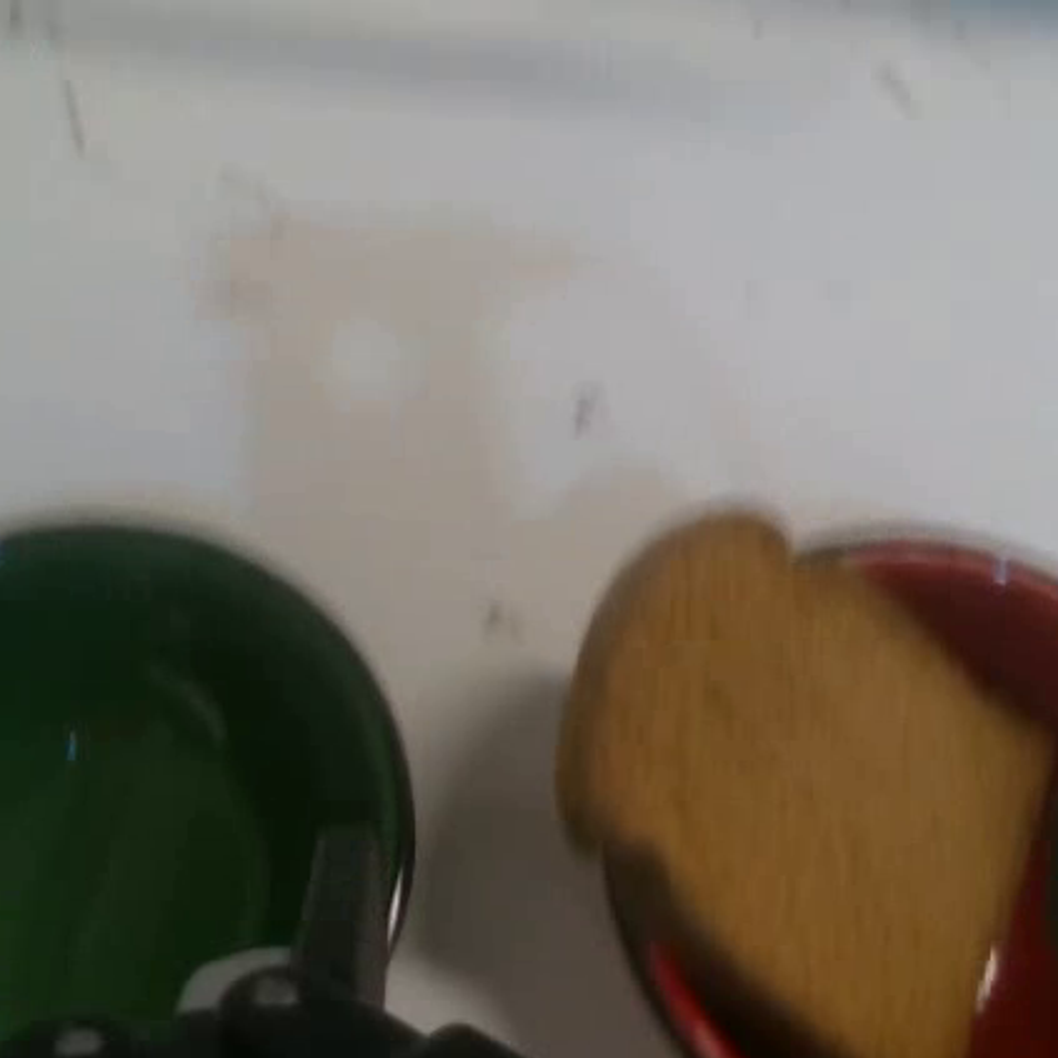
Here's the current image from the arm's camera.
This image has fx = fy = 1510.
The width across the bread works out to 12.5 cm.
The bread at (806, 794) lies at a distance from the green bowl at (43, 786) of about 19.6 cm.
